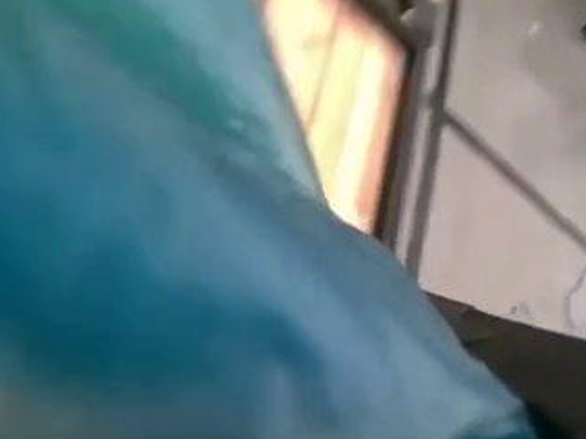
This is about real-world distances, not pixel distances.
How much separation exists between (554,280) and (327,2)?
2187 mm

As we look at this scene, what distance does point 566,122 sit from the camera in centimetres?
278.5

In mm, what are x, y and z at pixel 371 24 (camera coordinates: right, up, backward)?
(82, 206, -611)

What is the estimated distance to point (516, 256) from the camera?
2263 millimetres

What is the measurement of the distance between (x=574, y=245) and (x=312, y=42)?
2.417 meters

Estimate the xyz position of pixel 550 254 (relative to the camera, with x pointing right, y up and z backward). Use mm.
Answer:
(1068, -145, -2451)

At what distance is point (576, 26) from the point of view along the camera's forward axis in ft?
10.063

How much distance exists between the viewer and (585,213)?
2.741 metres

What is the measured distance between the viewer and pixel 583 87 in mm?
2977

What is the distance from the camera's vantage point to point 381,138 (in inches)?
23.25

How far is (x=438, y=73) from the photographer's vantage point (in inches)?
83.82

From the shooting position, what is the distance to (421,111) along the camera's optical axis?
2.048 ft

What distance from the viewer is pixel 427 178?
77.74 inches

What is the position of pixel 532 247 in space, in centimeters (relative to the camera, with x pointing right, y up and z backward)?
(95.6, -11.1, -235.8)
